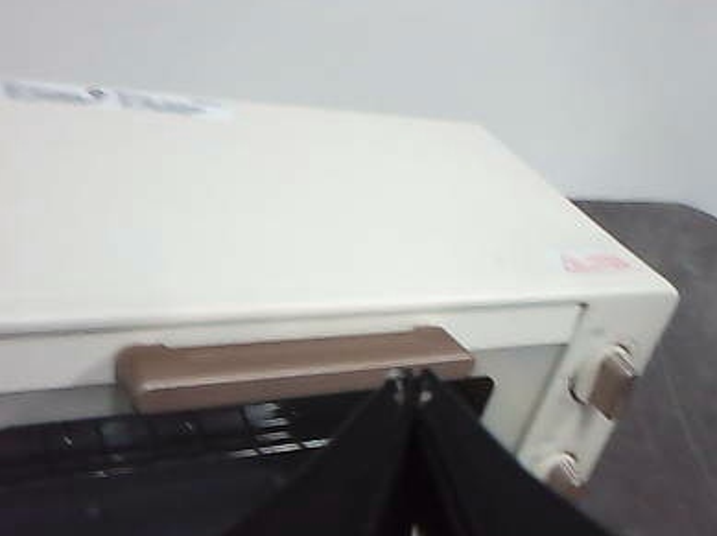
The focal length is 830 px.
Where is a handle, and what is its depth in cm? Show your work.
Pixel: (292, 367)
Edges: (117, 381), (472, 357)
Apparent size = √((472 - 117)² + (381 - 357)²) = 356 px
Actual size ≈ 13.3 cm
Distance = focal length × actual size / apparent size = 830 × 13.3 / 356 = 31.0 cm
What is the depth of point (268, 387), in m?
0.287
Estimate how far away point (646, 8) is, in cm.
94.0
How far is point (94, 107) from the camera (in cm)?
41.5
